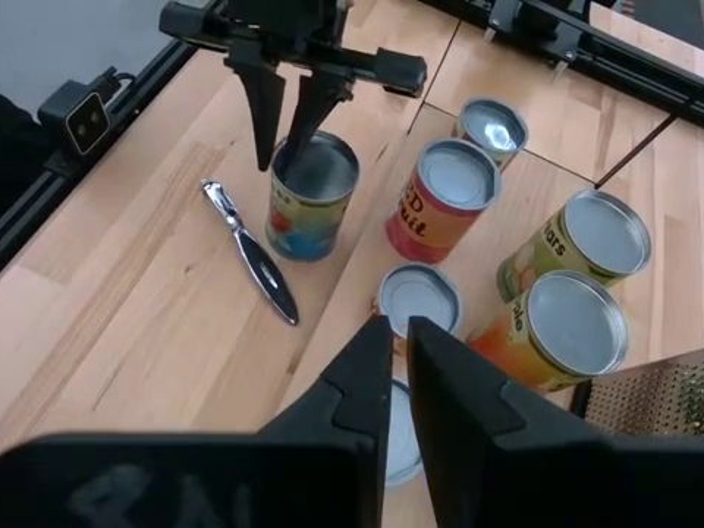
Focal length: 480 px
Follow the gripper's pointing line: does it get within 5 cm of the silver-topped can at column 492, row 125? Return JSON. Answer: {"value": false}
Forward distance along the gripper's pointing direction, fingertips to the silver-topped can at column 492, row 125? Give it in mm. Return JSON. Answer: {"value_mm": 341}
